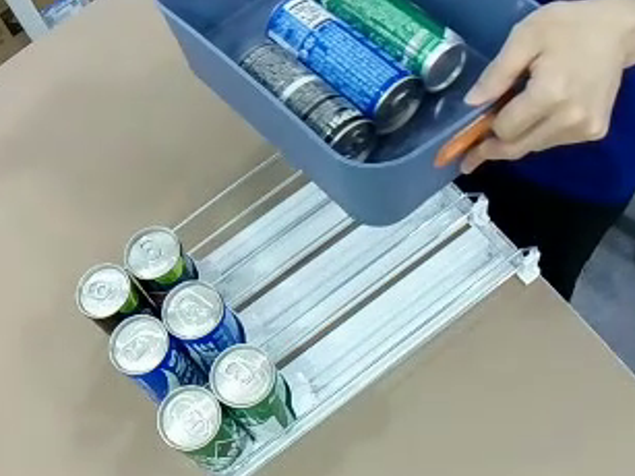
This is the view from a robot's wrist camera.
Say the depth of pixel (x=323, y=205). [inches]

Approximately 30.8 in.

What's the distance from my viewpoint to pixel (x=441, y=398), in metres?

0.680 m.

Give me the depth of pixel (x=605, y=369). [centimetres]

67.4 cm or so.

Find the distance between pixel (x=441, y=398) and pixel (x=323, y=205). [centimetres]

approx 23.8 cm

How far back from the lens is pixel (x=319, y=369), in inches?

Roughly 27.6 in from the viewpoint.

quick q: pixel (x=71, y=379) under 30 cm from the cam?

no

